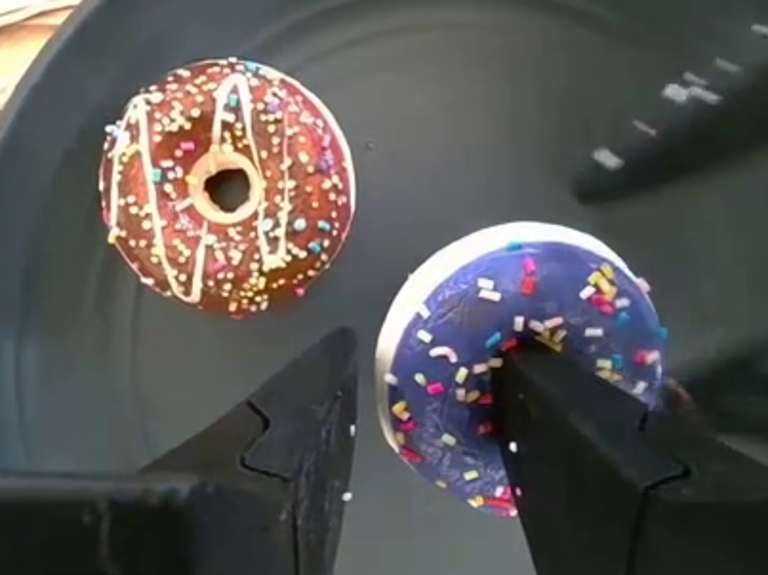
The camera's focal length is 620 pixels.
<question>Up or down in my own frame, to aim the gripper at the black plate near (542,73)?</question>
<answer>To aim directly at the black plate near (542,73), the end effector must shift, in its own frame, up.</answer>
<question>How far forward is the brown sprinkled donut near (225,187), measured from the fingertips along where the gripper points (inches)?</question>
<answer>Looks like 0.8 in.</answer>
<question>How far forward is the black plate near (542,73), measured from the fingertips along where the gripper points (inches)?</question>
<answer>Looks like 1.7 in.</answer>
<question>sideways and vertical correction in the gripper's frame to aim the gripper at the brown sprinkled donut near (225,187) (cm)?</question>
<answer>It's 3.6 cm left and 2.6 cm up in the gripper's frame.</answer>
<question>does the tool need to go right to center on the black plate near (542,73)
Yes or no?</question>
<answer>Yes</answer>
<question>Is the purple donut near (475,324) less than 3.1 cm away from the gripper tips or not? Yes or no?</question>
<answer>Yes</answer>
